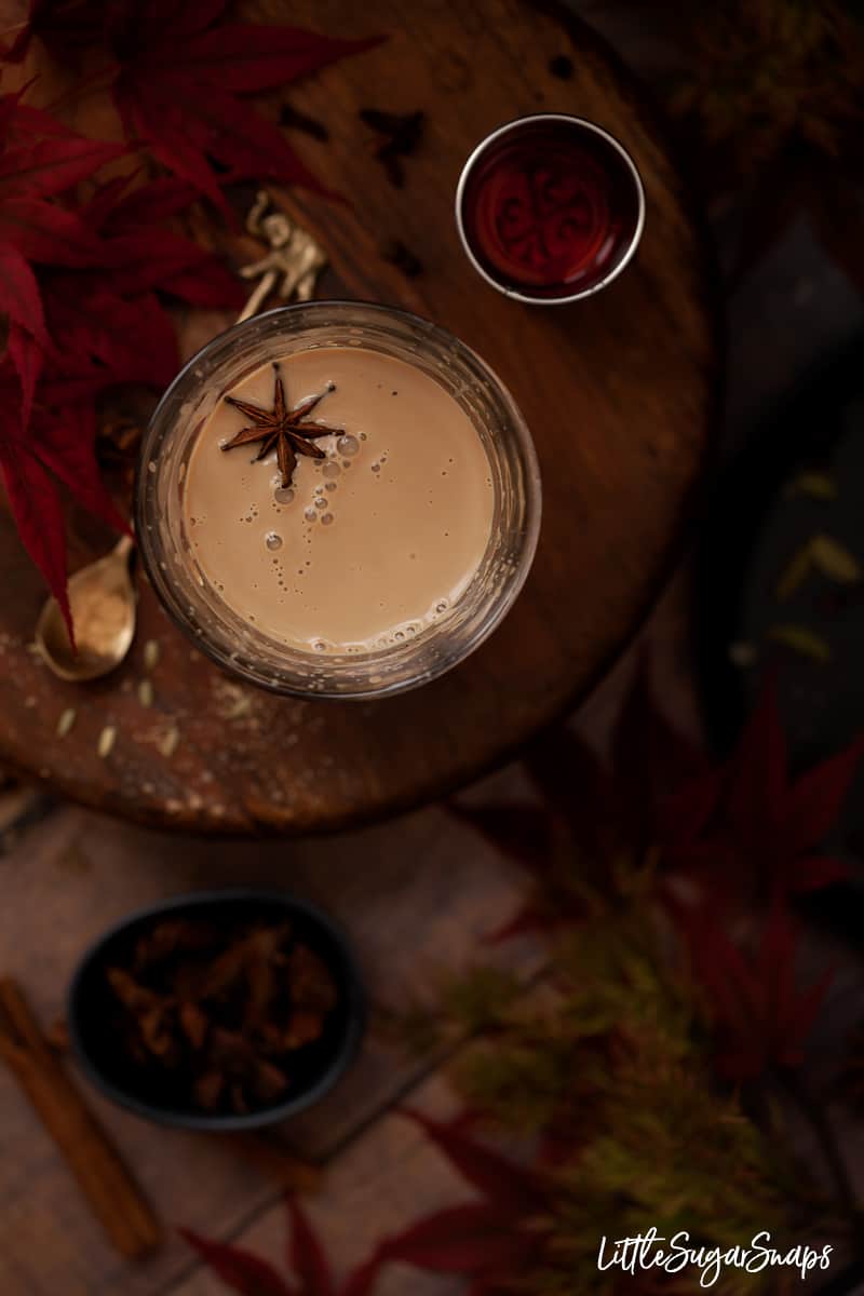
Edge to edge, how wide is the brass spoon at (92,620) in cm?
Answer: 2.1 centimetres
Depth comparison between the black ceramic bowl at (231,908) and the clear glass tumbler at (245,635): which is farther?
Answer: The black ceramic bowl
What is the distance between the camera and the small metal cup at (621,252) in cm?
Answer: 38.2 centimetres
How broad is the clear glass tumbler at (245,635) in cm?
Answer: 8.4 centimetres
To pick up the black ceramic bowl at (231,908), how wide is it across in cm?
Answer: 7.6 centimetres
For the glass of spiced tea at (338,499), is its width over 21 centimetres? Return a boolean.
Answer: False
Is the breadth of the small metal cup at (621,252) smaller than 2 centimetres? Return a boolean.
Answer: False
